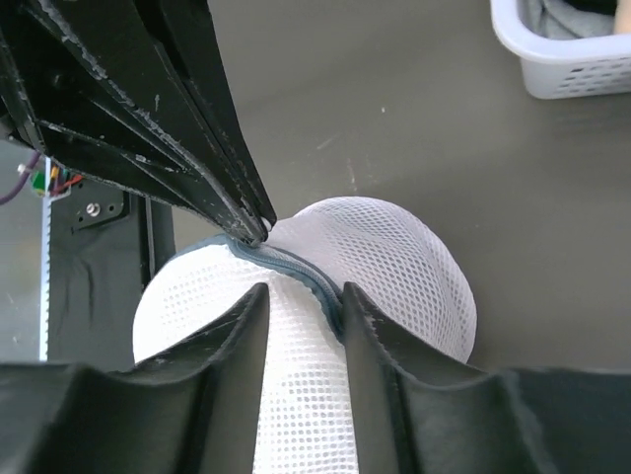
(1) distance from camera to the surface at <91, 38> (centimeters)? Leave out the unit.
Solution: 8
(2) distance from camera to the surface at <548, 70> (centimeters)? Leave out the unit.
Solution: 25
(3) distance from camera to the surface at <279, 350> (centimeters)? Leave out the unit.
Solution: 15
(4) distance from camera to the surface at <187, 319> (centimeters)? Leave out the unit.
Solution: 16
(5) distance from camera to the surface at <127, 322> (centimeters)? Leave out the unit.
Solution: 37
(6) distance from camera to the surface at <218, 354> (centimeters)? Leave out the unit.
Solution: 8
